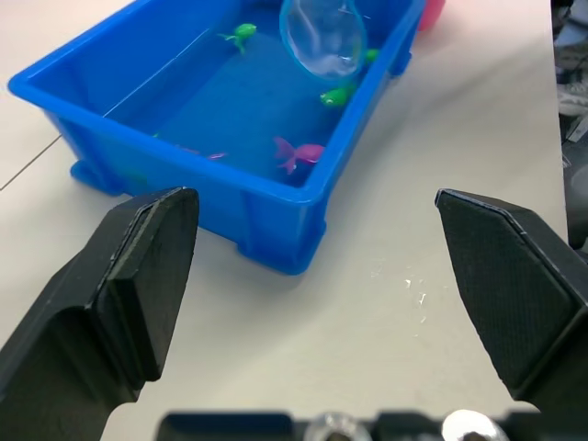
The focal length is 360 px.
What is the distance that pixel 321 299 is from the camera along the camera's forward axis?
0.726 ft

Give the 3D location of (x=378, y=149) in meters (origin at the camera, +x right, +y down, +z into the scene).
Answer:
(0.072, -0.058, 0.297)

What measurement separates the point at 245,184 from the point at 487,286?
12.3 cm

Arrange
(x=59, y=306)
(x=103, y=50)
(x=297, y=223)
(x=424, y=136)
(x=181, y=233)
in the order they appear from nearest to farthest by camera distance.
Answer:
(x=59, y=306)
(x=181, y=233)
(x=297, y=223)
(x=103, y=50)
(x=424, y=136)

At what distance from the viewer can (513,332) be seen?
2.68 inches

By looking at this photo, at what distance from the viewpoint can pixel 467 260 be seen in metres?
0.085

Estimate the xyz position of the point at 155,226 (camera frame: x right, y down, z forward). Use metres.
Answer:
(-0.026, 0.001, 0.068)

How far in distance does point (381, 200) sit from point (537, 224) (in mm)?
198

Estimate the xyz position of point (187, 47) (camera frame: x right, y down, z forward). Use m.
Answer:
(-0.092, -0.153, 0.317)

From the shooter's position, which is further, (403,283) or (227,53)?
(227,53)

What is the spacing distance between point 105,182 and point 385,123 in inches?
9.05

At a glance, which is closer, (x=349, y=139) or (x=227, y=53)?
(x=349, y=139)

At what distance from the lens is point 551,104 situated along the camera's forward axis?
1.126ft

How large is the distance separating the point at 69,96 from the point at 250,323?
0.610ft

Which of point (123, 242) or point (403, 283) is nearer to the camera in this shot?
point (123, 242)

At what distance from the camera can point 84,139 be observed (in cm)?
22.0

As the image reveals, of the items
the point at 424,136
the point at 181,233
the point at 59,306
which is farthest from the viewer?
the point at 424,136

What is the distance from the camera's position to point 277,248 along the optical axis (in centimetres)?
21.6

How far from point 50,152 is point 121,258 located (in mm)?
274

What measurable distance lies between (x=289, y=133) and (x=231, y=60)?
0.405 feet

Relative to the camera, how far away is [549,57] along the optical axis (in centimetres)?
40.0

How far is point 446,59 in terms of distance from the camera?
0.386m

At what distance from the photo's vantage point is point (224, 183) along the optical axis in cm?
17.9
